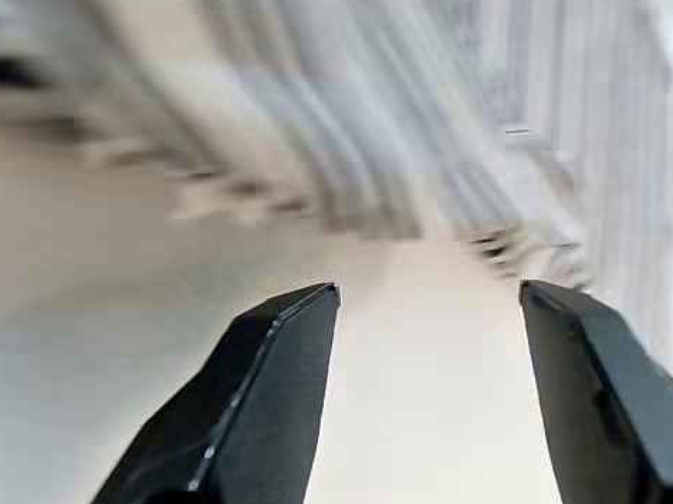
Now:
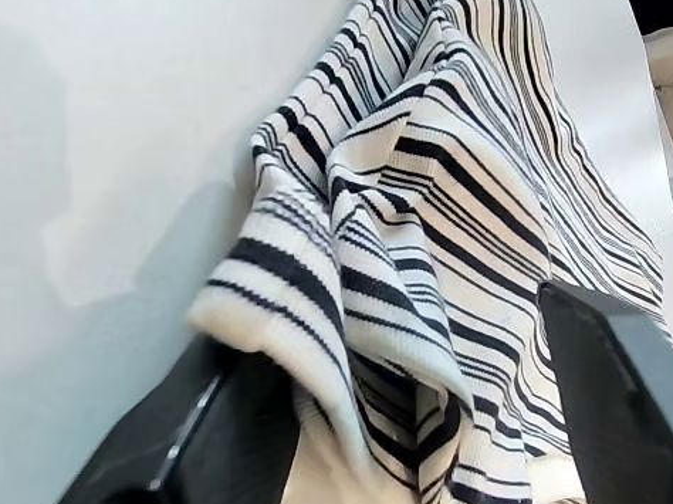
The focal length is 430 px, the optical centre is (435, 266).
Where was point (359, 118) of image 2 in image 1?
out of view
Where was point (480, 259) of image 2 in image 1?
out of view
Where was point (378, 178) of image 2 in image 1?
out of view
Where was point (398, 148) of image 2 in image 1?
out of view
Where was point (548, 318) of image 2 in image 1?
on the gripper
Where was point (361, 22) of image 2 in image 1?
out of view
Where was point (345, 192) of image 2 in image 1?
out of view
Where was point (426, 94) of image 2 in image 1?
out of view
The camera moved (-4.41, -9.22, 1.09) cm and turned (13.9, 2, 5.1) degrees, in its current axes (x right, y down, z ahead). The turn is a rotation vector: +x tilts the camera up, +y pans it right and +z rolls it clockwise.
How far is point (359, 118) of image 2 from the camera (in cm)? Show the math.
Same point in image 1: out of view, so can't triangulate
Estimated depth ≈ 12.0 cm
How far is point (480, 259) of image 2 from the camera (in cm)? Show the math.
Same point in image 1: out of view, so can't triangulate
Estimated depth ≈ 12.6 cm
